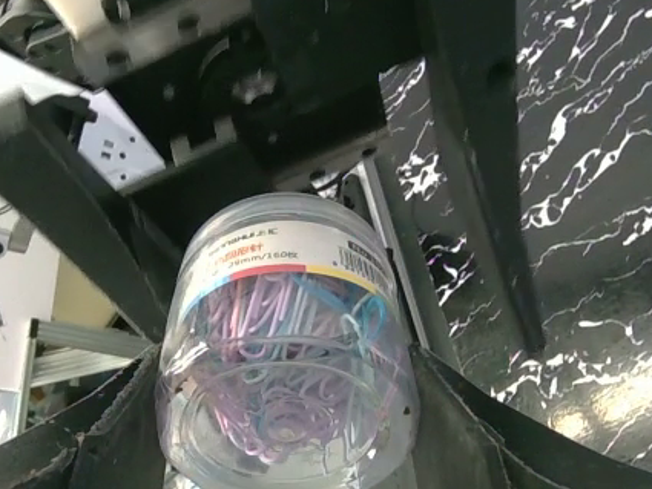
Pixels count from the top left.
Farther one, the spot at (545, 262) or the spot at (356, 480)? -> The spot at (545, 262) is further away.
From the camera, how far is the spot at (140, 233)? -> I'd estimate 18 cm.
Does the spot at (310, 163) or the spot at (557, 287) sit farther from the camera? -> I think the spot at (557, 287).
